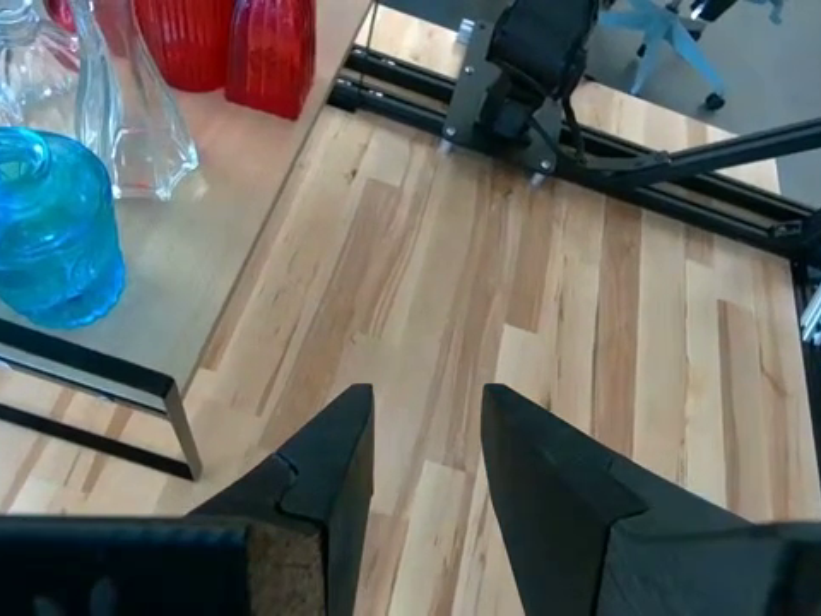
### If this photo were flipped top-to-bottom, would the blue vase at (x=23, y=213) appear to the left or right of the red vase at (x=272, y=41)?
left

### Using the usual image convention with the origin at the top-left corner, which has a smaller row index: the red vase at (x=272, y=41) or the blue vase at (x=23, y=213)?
the red vase

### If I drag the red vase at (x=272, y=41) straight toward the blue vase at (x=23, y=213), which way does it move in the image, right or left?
left

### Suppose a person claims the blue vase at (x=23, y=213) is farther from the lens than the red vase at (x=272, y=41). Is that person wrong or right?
wrong

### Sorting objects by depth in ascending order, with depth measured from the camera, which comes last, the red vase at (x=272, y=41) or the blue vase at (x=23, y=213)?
the red vase

